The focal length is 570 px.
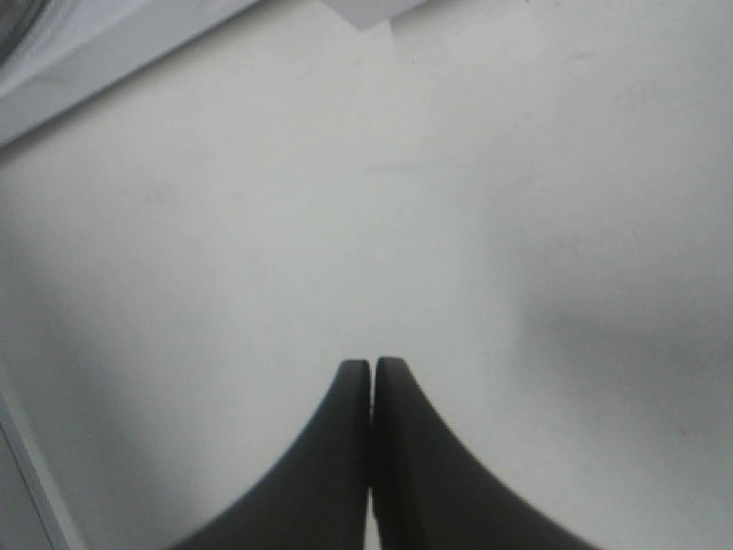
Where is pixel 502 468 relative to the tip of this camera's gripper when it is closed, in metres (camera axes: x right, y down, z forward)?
(0.042, 0.035, 0.058)

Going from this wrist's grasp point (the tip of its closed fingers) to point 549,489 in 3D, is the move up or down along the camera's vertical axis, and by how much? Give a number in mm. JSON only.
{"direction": "down", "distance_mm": 39}

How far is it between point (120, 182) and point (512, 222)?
18.8cm

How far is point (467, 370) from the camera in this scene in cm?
18.6

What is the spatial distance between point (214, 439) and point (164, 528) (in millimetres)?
47

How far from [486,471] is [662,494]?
0.108m

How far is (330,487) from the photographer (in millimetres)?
72

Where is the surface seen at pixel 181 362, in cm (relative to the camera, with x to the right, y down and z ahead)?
(-7.9, 4.7, 24.6)

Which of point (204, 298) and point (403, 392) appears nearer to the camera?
point (403, 392)

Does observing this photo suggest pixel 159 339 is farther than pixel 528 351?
Yes

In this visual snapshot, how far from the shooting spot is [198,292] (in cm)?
24.5

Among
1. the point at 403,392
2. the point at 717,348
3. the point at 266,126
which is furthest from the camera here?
the point at 266,126

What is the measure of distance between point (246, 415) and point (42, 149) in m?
0.186

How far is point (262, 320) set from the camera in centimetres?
22.7

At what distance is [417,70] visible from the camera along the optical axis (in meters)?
0.204

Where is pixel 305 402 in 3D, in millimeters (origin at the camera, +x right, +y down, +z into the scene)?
(-23, 56, 215)

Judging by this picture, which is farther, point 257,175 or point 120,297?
point 120,297

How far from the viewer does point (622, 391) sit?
0.164 meters

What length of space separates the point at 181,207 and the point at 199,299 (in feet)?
0.139

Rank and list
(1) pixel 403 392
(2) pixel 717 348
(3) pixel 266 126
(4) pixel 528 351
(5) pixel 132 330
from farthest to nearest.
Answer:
(5) pixel 132 330 → (3) pixel 266 126 → (4) pixel 528 351 → (2) pixel 717 348 → (1) pixel 403 392

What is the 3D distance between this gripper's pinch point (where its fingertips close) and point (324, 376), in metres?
0.093

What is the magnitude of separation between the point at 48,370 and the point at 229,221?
0.133 m

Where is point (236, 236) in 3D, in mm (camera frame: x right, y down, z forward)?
(-54, -7, 237)

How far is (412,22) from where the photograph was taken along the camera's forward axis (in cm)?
20.7

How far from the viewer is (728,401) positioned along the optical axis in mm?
152

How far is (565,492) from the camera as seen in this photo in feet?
0.557

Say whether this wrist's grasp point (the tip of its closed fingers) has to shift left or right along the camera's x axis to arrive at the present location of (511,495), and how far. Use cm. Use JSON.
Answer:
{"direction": "right", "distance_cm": 1.8}
